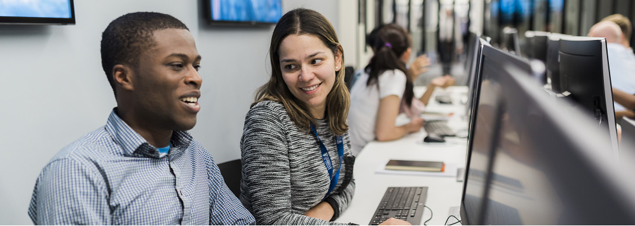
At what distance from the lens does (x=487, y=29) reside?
812 cm

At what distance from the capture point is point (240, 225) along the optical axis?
3.70ft

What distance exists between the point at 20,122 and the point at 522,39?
9.05 meters

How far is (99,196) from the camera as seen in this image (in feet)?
2.49

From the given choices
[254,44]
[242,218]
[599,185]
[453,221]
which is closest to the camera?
[599,185]

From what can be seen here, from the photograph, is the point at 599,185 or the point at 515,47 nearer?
the point at 599,185

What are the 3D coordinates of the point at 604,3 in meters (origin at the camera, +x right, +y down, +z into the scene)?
(4.68, -1.78, 7.62)

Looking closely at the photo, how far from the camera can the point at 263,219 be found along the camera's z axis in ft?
4.06

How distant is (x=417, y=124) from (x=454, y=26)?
251 inches

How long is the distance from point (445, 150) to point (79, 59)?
160 centimetres

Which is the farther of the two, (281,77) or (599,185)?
(281,77)

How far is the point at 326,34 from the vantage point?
1.42 metres

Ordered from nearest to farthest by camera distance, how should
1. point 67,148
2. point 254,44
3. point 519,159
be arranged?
point 519,159, point 67,148, point 254,44

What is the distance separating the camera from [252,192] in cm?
123

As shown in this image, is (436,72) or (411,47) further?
(436,72)

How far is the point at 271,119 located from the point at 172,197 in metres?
0.46

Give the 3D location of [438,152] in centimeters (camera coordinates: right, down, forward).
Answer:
(58, 19, 222)

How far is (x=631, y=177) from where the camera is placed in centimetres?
32

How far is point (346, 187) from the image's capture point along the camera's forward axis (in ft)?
5.07

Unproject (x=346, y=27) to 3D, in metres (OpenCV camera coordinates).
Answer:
(0.33, -0.97, 5.33)

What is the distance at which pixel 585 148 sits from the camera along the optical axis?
0.35m

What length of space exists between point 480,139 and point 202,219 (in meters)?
0.59

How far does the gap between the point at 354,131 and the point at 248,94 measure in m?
0.70
